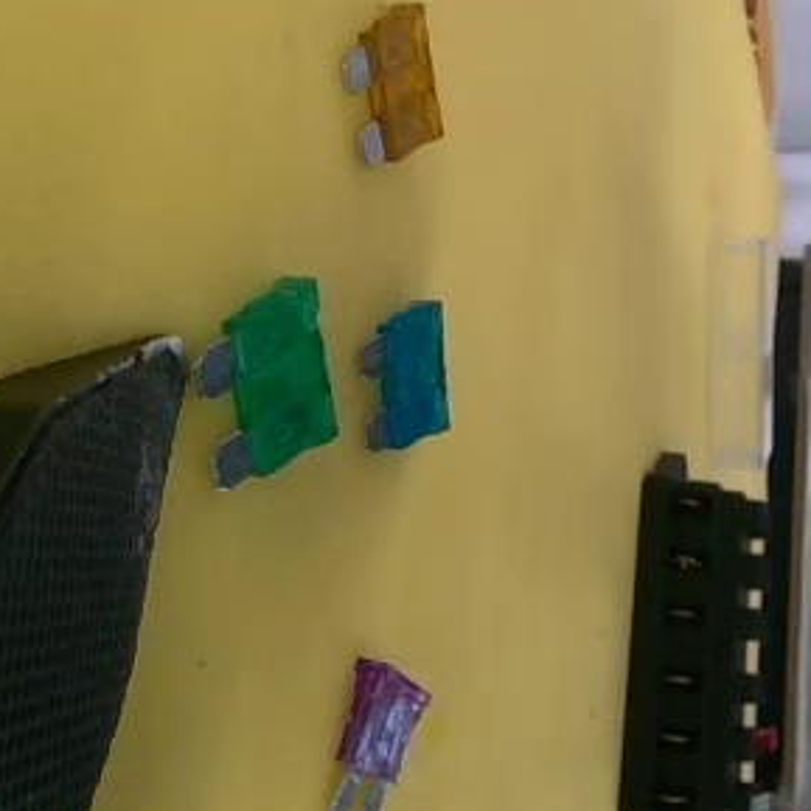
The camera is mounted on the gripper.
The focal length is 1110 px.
- Can you measure the amber fuse at (399, 82) to the green fuse at (282, 374)?
(A) 7 cm
(B) 5 cm
- B
- Give me the depth of the purple fuse at (383, 728).
(A) 8 cm
(B) 14 cm
- B
- Work out which of the green fuse at (282, 374) and the teal fuse at (405, 374) is closer to the camera.
(A) the green fuse
(B) the teal fuse
- A
- real length of the amber fuse at (399, 82)?
(A) 2 cm
(B) 3 cm
- A
- In the real world, how long is the teal fuse at (405, 374)? I need it in centimetres. No need to be exact.
- 2 cm
